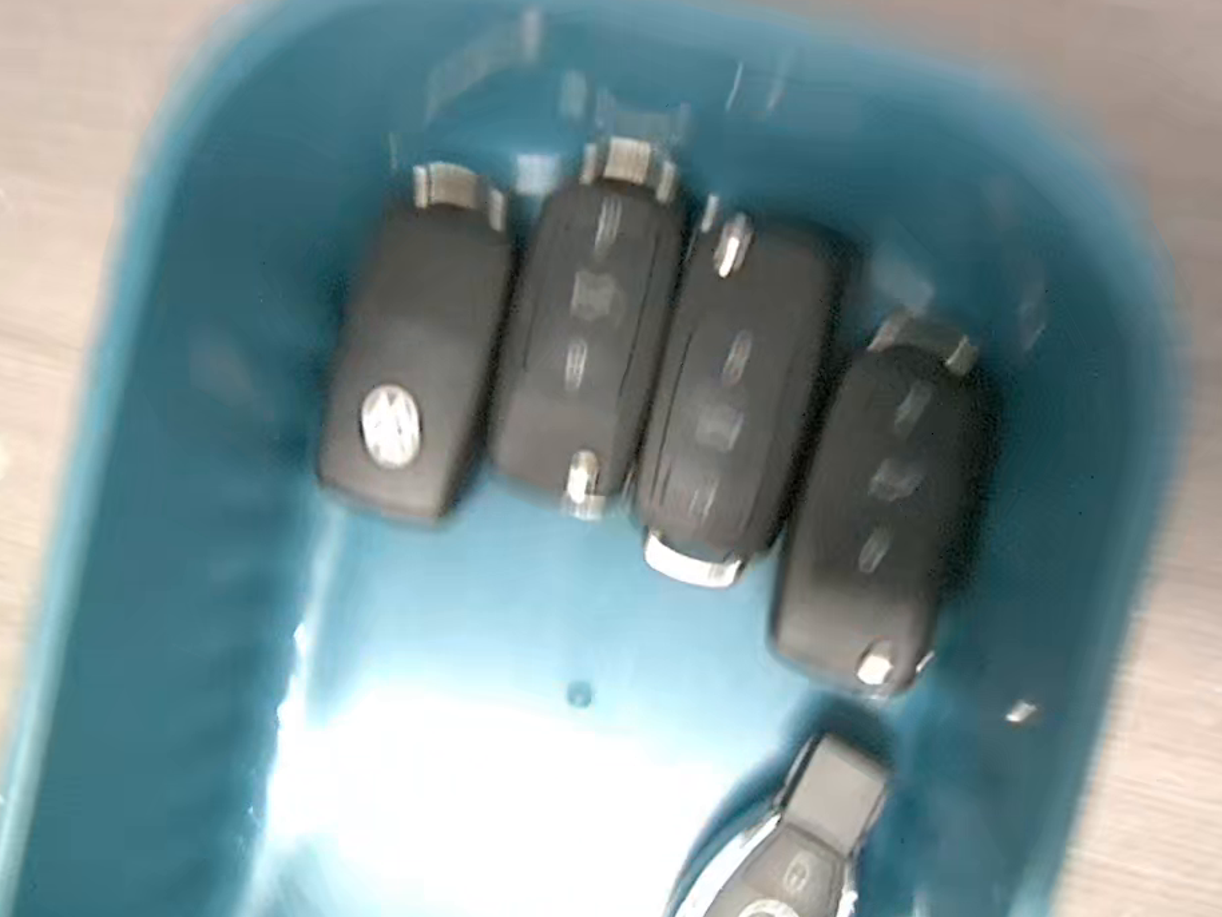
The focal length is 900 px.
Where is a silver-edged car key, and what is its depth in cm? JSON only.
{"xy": [737, 393], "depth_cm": 17.5}
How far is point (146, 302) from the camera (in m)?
0.14
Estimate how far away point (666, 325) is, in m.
0.18
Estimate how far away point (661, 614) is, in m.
0.20
